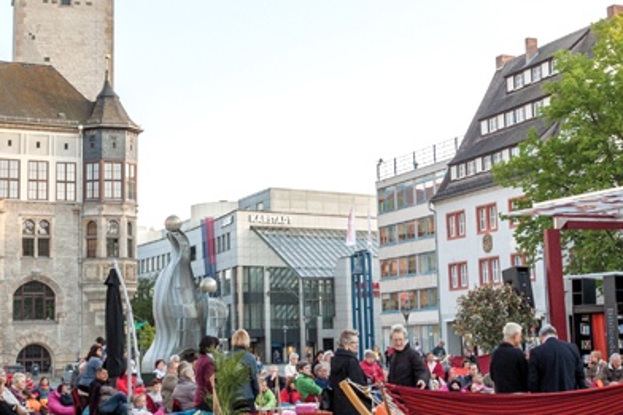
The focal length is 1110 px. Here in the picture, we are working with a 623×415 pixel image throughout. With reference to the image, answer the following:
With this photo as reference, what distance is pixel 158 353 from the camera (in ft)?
90.2

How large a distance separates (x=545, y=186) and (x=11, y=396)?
19.4 metres

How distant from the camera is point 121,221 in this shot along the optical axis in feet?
189

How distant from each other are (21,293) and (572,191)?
3354cm

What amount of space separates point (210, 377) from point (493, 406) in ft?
11.7

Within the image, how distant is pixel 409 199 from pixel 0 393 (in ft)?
173

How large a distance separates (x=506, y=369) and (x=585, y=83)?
22477mm

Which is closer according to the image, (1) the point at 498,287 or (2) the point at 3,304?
(1) the point at 498,287

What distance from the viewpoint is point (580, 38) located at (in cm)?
5237

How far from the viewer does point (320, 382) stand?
19.2 meters

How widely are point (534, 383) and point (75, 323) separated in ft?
157

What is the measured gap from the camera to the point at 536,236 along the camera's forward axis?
3260 cm

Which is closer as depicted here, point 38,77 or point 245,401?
point 245,401

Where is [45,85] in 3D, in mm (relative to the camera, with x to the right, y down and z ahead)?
(-14468, -6665, 61345)

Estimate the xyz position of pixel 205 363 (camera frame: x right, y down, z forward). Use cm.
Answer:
(-116, 171, 1232)

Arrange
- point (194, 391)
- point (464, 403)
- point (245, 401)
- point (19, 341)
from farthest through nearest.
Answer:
point (19, 341)
point (194, 391)
point (245, 401)
point (464, 403)

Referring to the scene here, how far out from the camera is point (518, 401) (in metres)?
9.66

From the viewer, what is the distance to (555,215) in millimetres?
17055

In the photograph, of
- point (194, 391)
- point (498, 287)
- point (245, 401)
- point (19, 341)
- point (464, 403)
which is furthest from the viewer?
point (19, 341)

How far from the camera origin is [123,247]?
57.5 m

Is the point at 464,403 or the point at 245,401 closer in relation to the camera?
the point at 464,403

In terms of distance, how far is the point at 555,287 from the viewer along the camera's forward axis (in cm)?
1725

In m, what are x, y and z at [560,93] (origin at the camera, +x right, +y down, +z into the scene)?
(7.48, -3.45, 33.09)
